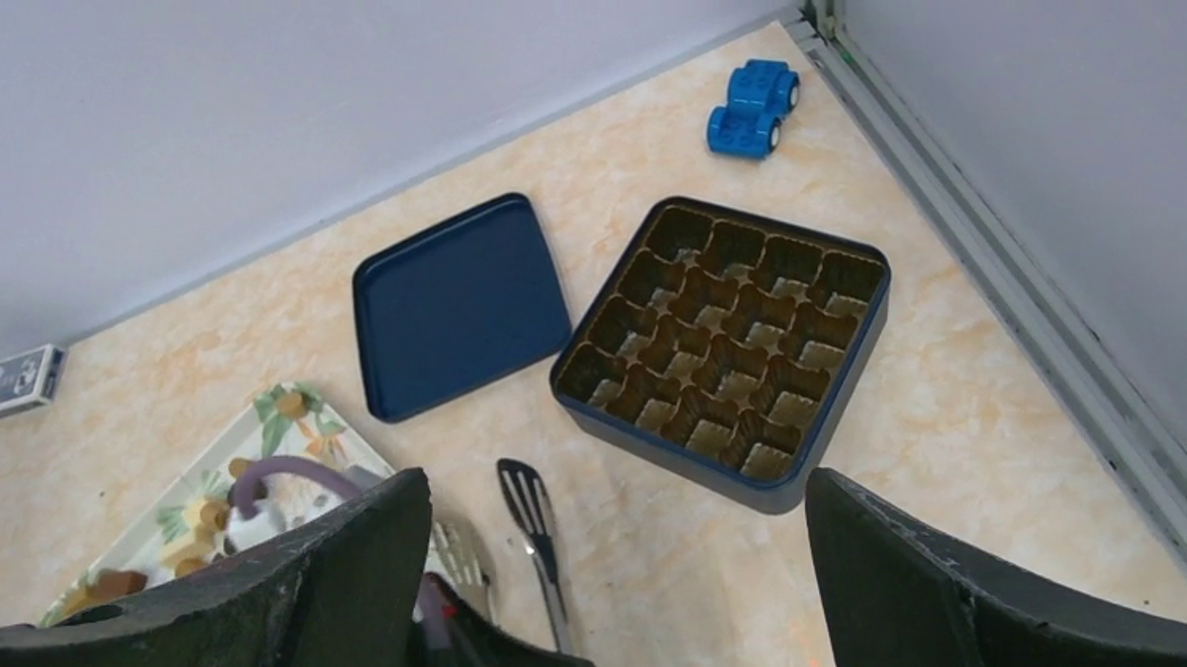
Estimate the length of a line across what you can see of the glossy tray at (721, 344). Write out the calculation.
Real size ≈ 19.0 cm
Edges: (608, 281), (848, 395)
Size in the image = √((848 − 608)² + (395 − 281)²) = 266 px
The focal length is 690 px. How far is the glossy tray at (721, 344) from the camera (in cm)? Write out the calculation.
Depth = focal length × real size / size in the image = 690 × 19.0 / 266 = 49.3 cm
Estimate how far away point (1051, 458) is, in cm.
42.1
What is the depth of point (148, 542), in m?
0.577
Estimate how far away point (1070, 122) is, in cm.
40.3
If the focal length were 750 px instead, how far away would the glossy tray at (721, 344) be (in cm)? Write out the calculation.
Depth = focal length × real size / size in the image = 750 × 19.0 / 266 = 53.6 cm
